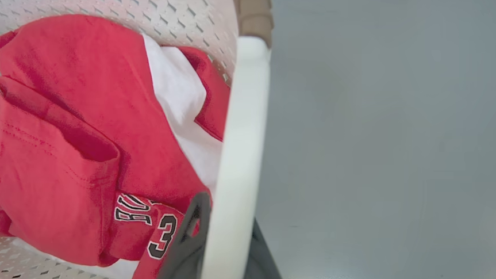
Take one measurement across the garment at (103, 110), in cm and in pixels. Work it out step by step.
Actual span ≈ 15.5 cm
Edges: (56, 256), (130, 30)
Span in pixels = sqrt((130 - 56)^2 + (256 - 30)^2) = 238 px
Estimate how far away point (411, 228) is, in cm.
20.0
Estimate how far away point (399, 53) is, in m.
0.204
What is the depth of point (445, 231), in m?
0.195
